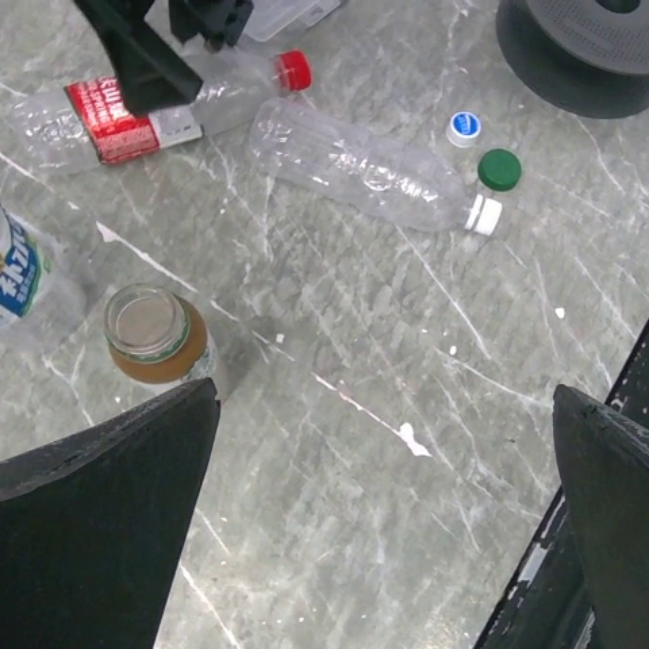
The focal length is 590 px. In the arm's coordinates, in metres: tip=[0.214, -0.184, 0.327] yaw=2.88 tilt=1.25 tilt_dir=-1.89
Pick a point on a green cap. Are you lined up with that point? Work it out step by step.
Green cap: pixel (498, 169)
Where the gripper would land if lowered vertically: (331, 493)
Offset right in the picture: about 0.139 m
Offset up in the picture: about 0.293 m
Picture right, in the arm's axes = (cos(yaw), sin(yaw)) = (cos(2.88), sin(2.88)) = (-0.966, 0.259)
Picture up, in the arm's axes = (-sin(yaw), cos(yaw)) = (-0.259, -0.966)
Move = offset right * picture right + offset up * picture up = 0.139 * (-0.966, 0.259) + 0.293 * (-0.259, -0.966) = (-0.210, -0.247) m
Target = tip + move = (0.214, -0.184) + (-0.210, -0.247) = (0.004, -0.431) m
Length of the move = sqrt((-0.210)^2 + (-0.247)^2) = 0.324 m
Lined up (within 0.02 m)? 0.324 >= 0.02, so no
